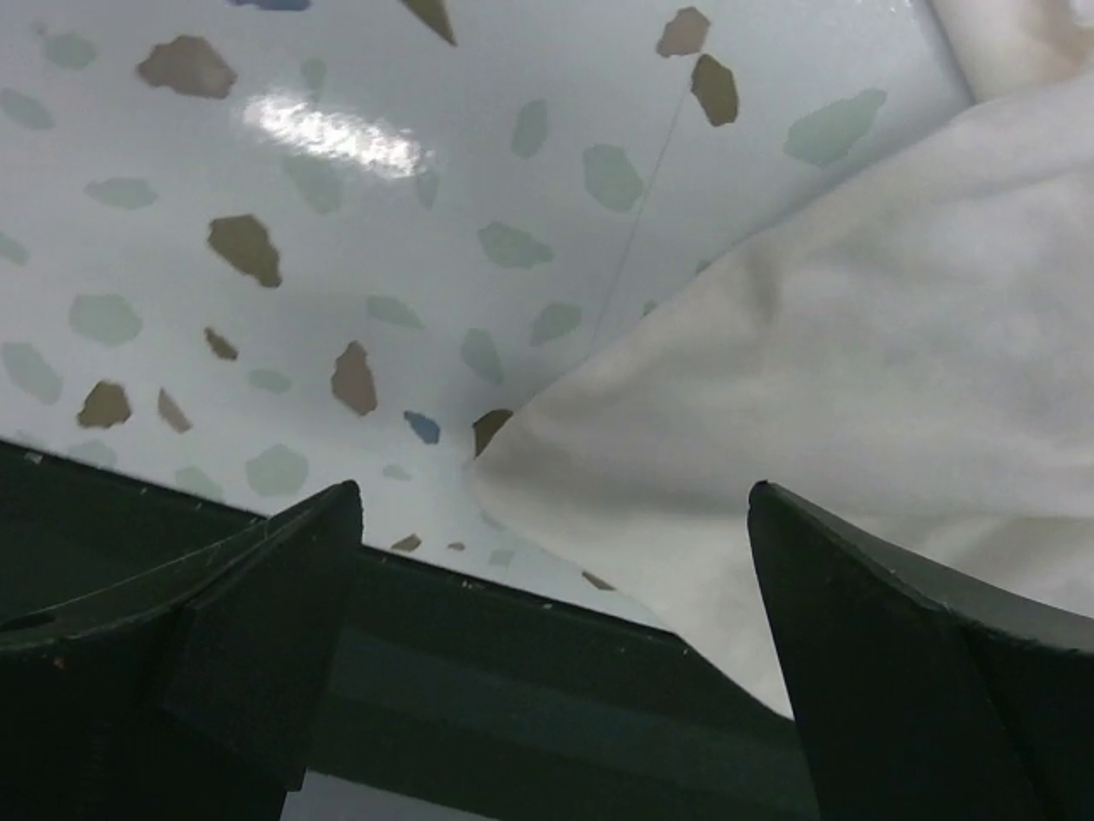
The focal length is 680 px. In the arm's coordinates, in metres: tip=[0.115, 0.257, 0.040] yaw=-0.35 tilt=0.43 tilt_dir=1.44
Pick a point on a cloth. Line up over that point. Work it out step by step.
Cloth: pixel (882, 358)
Where the gripper would land: (567, 435)
Error right in the image ≈ 0.076 m
Error up in the image ≈ 0.025 m
Image right, in the arm's axes = (cos(yaw), sin(yaw)) = (cos(-0.35), sin(-0.35)) = (0.939, -0.343)
Image up, in the arm's axes = (-sin(yaw), cos(yaw)) = (0.343, 0.939)
Move = error right × image right + error up × image up = 0.076 × (0.939, -0.343) + 0.025 × (0.343, 0.939) = (0.080, -0.003) m
New position = tip + move = (0.115, 0.257) + (0.080, -0.003) = (0.195, 0.254) m
Distance to move = √(0.080² + (-0.003)²) = 0.080 m
Lined up before moving (within 0.02 m)? 0.080 ≥ 0.02, so no
